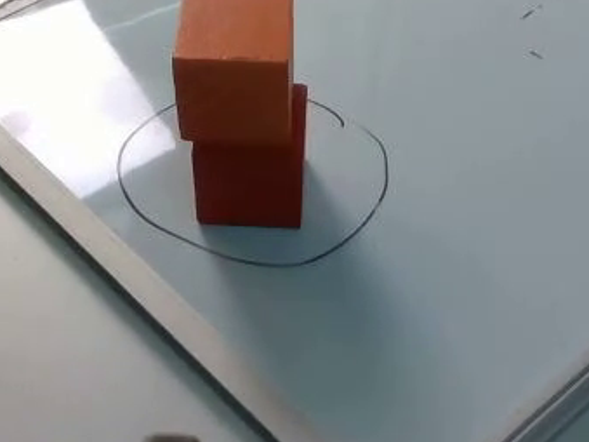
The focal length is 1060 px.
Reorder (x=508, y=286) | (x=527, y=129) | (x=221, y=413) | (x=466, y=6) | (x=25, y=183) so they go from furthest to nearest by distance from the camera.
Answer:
1. (x=466, y=6)
2. (x=527, y=129)
3. (x=25, y=183)
4. (x=508, y=286)
5. (x=221, y=413)

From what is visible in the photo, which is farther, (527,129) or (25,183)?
(527,129)

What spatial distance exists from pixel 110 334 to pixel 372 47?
0.232 m

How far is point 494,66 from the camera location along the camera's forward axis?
1.923 ft

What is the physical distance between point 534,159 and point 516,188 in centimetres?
2.4

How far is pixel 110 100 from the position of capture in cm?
56.1

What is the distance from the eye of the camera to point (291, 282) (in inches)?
18.93

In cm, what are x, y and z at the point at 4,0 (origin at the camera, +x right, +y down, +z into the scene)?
(-17.0, -12.9, 61.6)

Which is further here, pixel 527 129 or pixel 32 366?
pixel 527 129

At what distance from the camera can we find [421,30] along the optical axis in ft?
1.987

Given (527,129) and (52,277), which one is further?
(527,129)

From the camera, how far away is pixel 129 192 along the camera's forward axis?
516 mm

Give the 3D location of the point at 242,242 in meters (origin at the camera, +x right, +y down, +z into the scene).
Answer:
(-0.024, 0.010, 0.494)

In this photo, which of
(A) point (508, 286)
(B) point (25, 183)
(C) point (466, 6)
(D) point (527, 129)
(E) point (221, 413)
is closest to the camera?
(E) point (221, 413)

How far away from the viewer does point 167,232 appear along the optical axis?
498 millimetres

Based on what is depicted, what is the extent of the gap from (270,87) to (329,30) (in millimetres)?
175

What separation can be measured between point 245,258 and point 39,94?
0.529ft

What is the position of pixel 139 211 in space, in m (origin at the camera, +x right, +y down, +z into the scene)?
(-0.075, -0.005, 0.507)

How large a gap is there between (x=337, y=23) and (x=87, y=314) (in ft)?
0.783

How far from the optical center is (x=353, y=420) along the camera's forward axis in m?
0.434

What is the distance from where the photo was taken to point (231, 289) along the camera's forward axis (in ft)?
1.564

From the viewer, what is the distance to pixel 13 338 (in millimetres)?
461

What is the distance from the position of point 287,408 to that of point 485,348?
9.1cm
